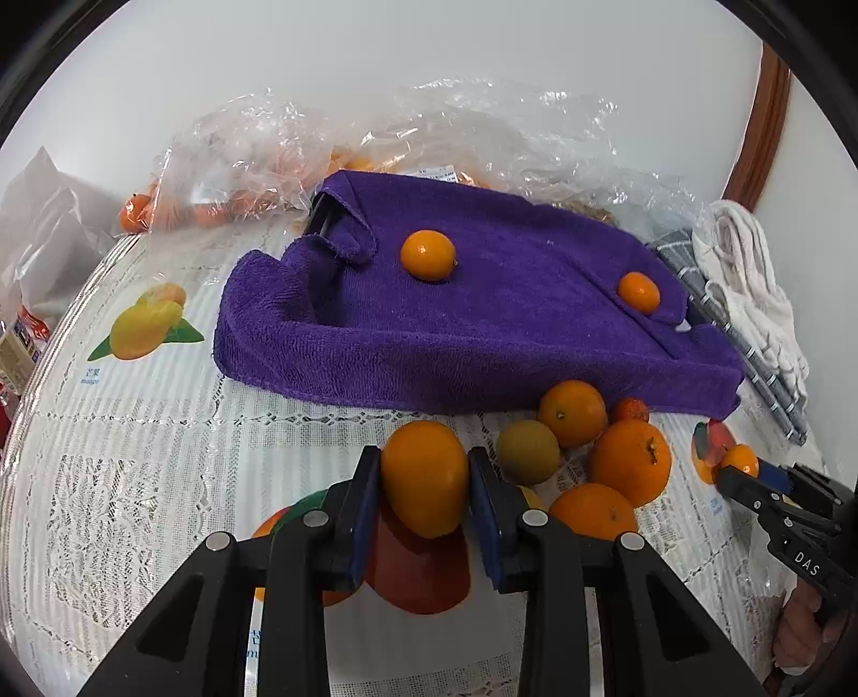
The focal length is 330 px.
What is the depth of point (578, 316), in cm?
21.6
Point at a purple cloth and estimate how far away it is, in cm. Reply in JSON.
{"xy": [338, 291], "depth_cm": 17.9}
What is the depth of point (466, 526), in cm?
11.8
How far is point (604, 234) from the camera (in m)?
0.290
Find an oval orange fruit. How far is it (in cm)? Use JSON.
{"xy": [427, 255], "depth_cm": 18.7}
